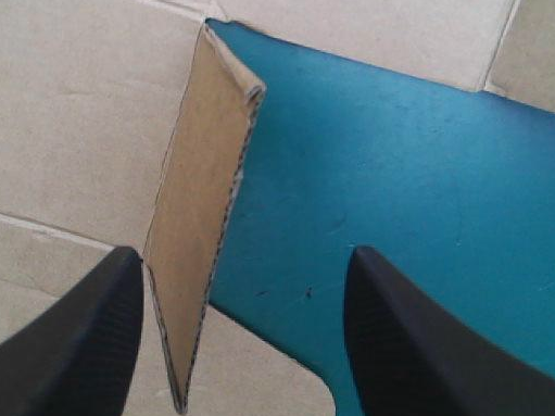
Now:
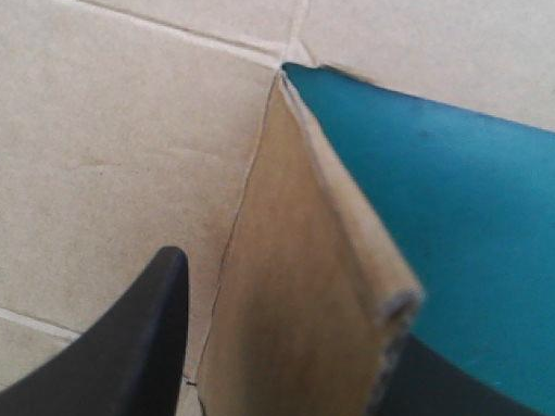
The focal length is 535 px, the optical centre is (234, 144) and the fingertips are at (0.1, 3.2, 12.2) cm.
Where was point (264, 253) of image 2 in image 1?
[192, 137]
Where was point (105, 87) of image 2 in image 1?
[78, 35]
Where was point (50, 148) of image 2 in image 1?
[34, 81]
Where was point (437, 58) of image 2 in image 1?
[305, 16]
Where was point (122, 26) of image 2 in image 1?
out of view
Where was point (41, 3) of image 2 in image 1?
out of view
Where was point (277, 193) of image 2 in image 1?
[200, 96]
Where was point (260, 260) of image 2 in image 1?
[189, 143]
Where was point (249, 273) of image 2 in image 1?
[181, 157]
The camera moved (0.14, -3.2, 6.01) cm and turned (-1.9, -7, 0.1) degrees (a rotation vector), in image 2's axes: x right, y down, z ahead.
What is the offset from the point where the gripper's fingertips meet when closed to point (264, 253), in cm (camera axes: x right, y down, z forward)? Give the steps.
In image 1: (192, 137)
Lens distortion: small
Corrected for the turn = (192, 137) rotated by (1.9, 7, -0.1) degrees = (257, 119)
Disparity in y = 119 - 253 = -134 px
Pixels from centre = 119 - 144 = -25 px
Depth = (focal length × move down - pixels from centre × move ahead) / disparity = (535 × (-3.2) - (-25) × 6.01) / (-134) = (-1712 - (-150.25)) / (-134) = -1561.75 / (-134) = 11.7 cm
Right of the camera = (x - centre x) × depth / focal length = (264 - 234) × 11.7 / 535 = 0.7 cm
Down from the camera = (y - centre y) × depth / focal length = (253 - 144) × 11.7 / 535 = 2.4 cm
From the fingertips = (right, down, depth) - fingertips = (0.7, 2.4, 11.7) - (0.1, 3.2, 12.2) = (0.6, -0.8, -0.5) cm
Would closing now pinch that exact spot? maybe
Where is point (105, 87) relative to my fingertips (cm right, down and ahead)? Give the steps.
In image 1: (78, 35)
Lens distortion: small
Corrected for the turn = (78, 35) rotated by (1.9, 7, -0.1) degrees = (146, 20)
Disparity in y = 20 - 87 = -67 px
Pixels from centre = 20 - 144 = -124 px
Depth = (focal length × move down - pixels from centre × move ahead) / disparity = (535 × (-3.2) - (-124) × 6.01) / (-67) = (-1712 - (-745.24)) / (-67) = -966.76 / (-67) = 14.4 cm
Right of the camera = (x - centre x) × depth / focal length = (105 - 234) × 14.4 / 535 = -3.5 cm
Down from the camera = (y - centre y) × depth / focal length = (87 - 144) × 14.4 / 535 = -1.5 cm
From the fingertips = (right, down, depth) - fingertips = (-3.5, -1.5, 14.4) - (0.1, 3.2, 12.2) = (-3.6, -4.7, 2.2) cm
Would closing now pinch that exact spot? no
